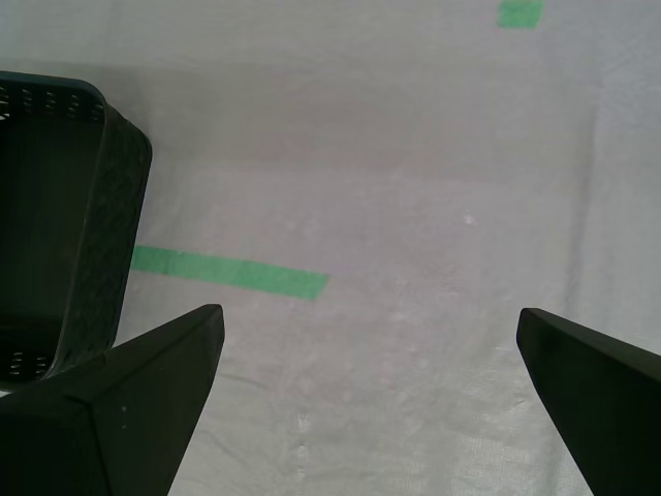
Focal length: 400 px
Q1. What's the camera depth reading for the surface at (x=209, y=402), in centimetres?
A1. 28.0

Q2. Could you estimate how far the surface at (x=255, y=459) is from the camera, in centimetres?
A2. 27.3

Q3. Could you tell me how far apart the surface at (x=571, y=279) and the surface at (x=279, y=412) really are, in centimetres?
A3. 21.4

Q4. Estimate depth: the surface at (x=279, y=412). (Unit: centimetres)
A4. 27.4

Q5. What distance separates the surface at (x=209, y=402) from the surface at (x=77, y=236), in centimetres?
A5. 16.0

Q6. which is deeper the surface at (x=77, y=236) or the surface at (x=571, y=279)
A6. surface at (x=77, y=236)

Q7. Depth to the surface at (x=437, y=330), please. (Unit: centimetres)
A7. 26.6

